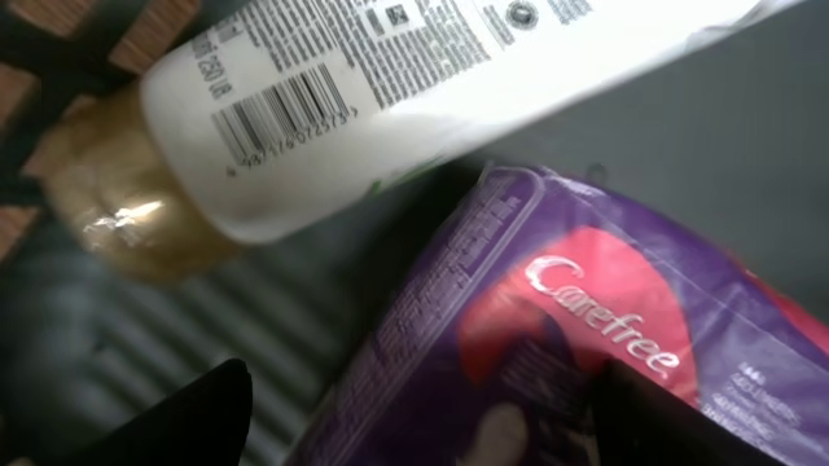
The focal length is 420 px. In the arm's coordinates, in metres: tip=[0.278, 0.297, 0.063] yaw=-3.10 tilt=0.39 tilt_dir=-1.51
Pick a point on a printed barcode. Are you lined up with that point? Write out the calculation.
Printed barcode: pixel (275, 121)
Going straight down, the gripper lands at: (412, 383)
Error right in the picture: about -0.030 m
Error up in the picture: about 0.057 m
Picture right, in the arm's axes = (cos(yaw), sin(yaw)) = (cos(-3.10), sin(-3.10)) = (-0.999, -0.042)
Picture up, in the arm's axes = (-sin(yaw), cos(yaw)) = (0.042, -0.999)
Move = error right * picture right + error up * picture up = -0.030 * (-0.999, -0.042) + 0.057 * (0.042, -0.999) = (0.032, -0.056) m
Target = tip + move = (0.278, 0.297) + (0.032, -0.056) = (0.310, 0.241) m
Length of the move = sqrt(0.032^2 + (-0.056)^2) = 0.064 m
Lined up (within 0.02 m)? 0.064 >= 0.02, so no
